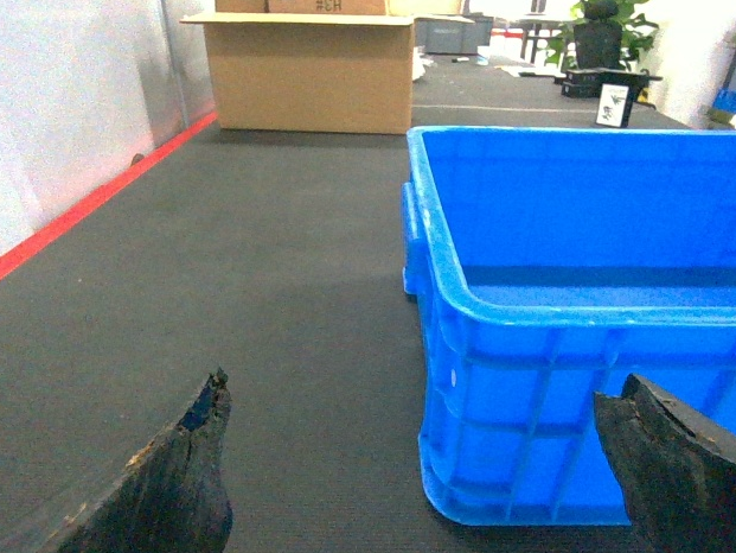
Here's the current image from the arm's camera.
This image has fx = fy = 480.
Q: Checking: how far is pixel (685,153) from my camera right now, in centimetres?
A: 48.5 cm
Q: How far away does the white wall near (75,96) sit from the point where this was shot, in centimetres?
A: 80.4 cm
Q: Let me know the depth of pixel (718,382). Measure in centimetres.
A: 22.6 cm
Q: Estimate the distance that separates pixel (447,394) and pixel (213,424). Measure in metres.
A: 0.190 m
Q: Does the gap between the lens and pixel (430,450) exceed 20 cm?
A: yes
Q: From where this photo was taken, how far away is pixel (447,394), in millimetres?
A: 264 mm
